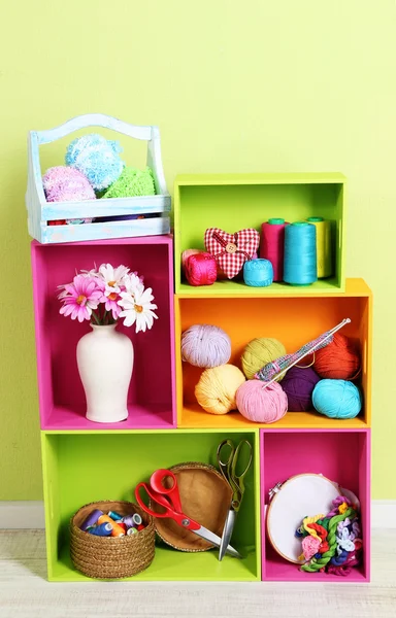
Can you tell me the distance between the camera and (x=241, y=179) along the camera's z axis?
249cm

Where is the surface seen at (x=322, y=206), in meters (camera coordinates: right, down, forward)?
(0.36, -0.30, 2.69)

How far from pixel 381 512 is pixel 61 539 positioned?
3.29 ft

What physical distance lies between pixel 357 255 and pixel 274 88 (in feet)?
1.81

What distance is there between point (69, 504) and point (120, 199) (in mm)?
1006

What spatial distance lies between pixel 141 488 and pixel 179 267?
766 millimetres

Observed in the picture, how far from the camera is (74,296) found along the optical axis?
252 cm

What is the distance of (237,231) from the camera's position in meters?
2.69

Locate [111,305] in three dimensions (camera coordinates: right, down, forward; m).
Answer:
(-0.23, -0.01, 2.50)

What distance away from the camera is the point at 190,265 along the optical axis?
2.53 m

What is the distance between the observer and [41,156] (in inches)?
108

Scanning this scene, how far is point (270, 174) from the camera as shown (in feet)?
8.63

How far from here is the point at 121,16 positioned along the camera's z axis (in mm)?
2670

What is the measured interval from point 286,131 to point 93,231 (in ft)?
2.18

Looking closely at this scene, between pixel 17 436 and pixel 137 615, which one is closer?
pixel 137 615

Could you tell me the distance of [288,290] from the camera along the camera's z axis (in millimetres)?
2500

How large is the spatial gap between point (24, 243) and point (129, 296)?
19.0 inches

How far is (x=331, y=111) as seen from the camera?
2.70m

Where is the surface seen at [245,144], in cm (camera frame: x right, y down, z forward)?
(14, -48, 272)
